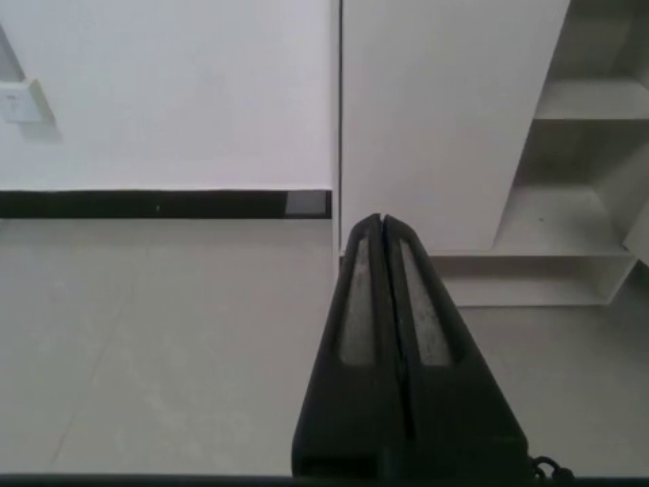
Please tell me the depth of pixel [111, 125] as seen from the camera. 0.695 m
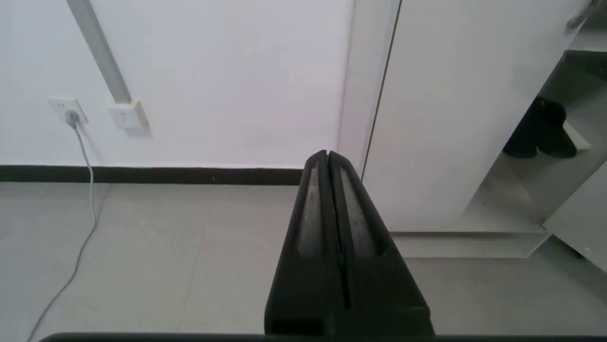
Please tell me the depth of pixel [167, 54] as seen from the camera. 0.576 m
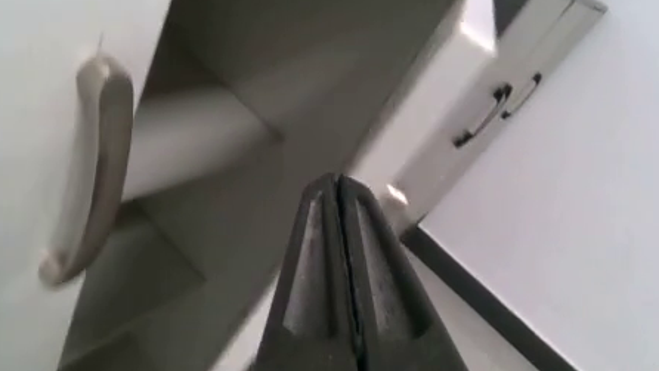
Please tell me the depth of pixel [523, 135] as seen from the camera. 1.048 m
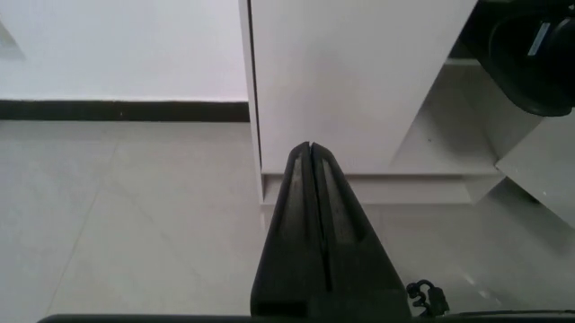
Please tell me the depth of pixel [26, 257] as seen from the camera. 0.481 m
